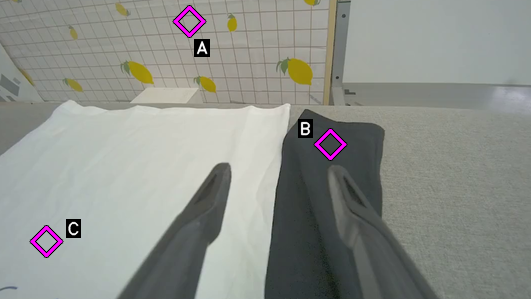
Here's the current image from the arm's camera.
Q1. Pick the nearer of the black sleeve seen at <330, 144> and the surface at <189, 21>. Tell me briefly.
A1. I'd say the black sleeve seen at <330, 144>.

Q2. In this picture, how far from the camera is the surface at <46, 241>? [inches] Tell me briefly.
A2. Around 7.8 inches.

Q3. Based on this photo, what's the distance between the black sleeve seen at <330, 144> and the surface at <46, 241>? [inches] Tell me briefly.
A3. About 10.6 inches, straight-line.

